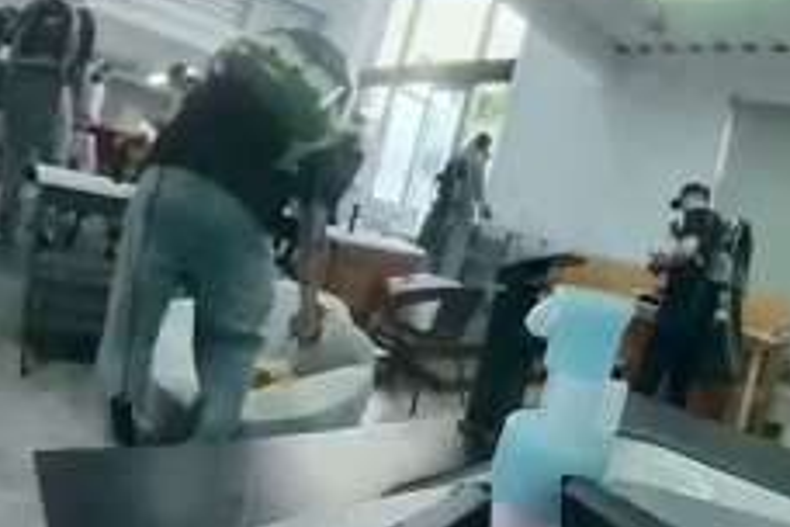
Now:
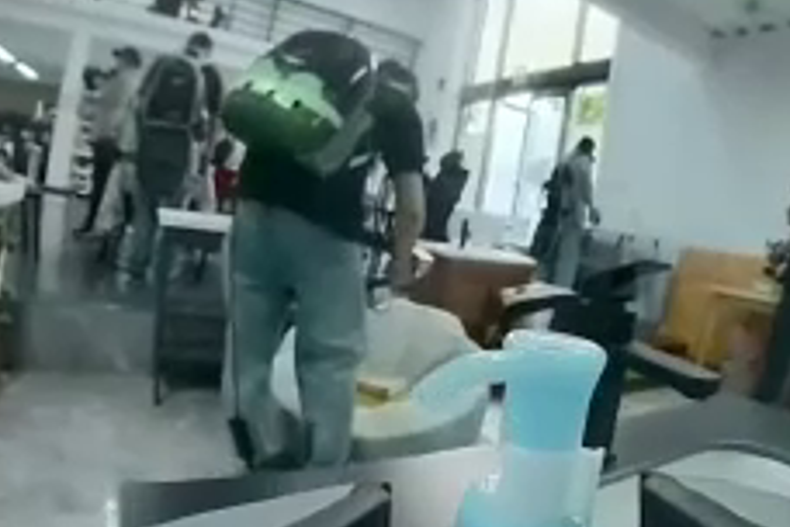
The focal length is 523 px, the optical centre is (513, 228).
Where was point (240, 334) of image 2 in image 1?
[125, 307]
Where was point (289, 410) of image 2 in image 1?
[169, 390]
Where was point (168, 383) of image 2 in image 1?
[35, 352]
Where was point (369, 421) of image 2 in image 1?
[254, 403]
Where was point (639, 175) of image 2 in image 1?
[532, 176]
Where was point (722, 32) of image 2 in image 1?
[626, 48]
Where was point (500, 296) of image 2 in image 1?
[387, 284]
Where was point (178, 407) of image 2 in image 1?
[46, 379]
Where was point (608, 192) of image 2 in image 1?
[499, 189]
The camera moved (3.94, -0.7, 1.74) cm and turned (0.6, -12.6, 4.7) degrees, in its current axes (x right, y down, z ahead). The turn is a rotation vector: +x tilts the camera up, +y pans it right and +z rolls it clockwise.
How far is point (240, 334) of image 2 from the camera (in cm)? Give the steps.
In image 1: (125, 307)
Lens distortion: too large to triangulate
Depth: about 144.3 cm
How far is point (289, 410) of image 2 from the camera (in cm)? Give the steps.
In image 1: (169, 390)
Lens distortion: too large to triangulate
Depth: about 168.1 cm
